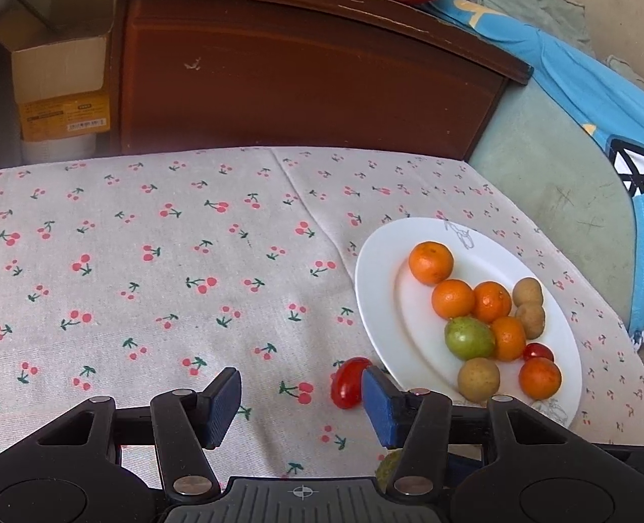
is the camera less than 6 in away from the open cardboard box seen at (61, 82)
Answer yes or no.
No.
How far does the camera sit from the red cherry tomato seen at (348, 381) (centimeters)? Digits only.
18.4
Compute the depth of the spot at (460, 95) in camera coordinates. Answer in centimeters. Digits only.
40.6
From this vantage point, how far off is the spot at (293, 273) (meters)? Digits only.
0.243
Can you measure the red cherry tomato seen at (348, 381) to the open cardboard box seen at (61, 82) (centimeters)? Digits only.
43.9
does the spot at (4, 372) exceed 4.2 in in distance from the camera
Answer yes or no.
Yes.
